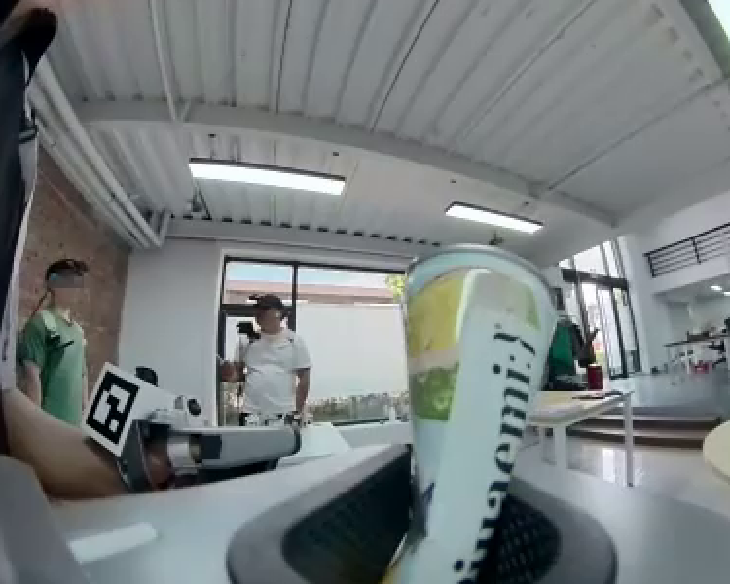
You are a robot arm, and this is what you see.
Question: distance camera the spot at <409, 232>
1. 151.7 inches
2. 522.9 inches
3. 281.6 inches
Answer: 1

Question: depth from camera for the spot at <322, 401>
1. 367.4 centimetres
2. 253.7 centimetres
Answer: 1

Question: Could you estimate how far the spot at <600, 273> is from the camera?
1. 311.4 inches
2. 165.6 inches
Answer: 2

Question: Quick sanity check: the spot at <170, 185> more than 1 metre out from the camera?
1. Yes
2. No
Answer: 1

